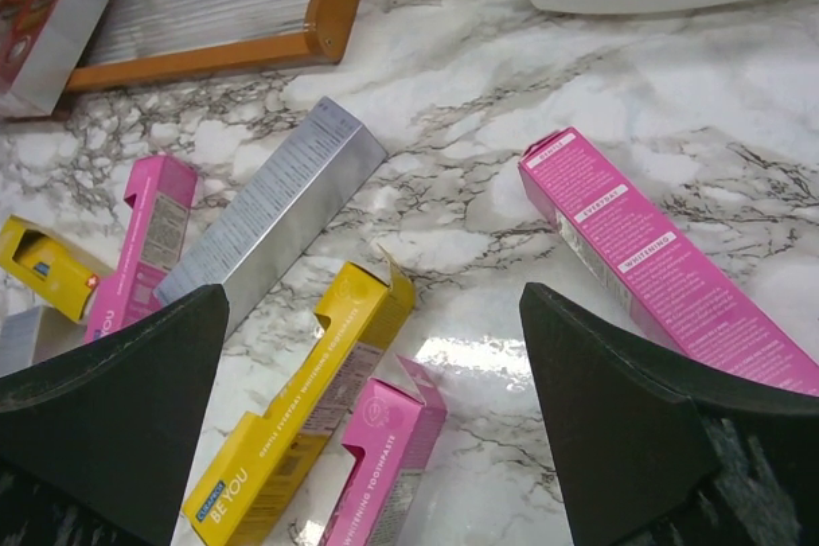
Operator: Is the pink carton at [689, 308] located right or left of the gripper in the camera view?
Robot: Right
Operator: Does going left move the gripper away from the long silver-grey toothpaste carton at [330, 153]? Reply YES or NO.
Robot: NO
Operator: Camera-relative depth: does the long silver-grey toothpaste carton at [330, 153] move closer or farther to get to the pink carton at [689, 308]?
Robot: Closer
